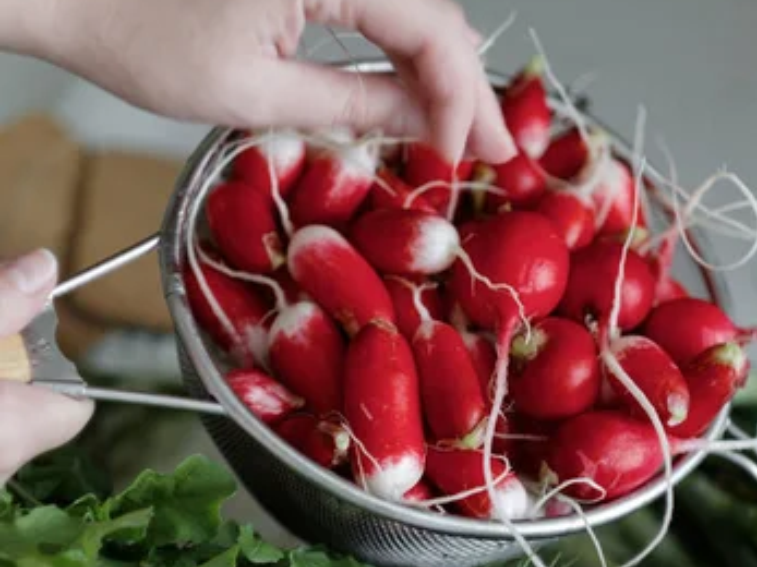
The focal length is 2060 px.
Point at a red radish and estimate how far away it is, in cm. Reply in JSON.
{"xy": [385, 411], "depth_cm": 60.2}
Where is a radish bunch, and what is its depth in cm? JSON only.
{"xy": [461, 315], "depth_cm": 64.1}
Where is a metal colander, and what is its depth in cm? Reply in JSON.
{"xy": [308, 480], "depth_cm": 60.8}
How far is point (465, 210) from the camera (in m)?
0.675
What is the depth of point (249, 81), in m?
0.583
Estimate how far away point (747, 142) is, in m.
0.914
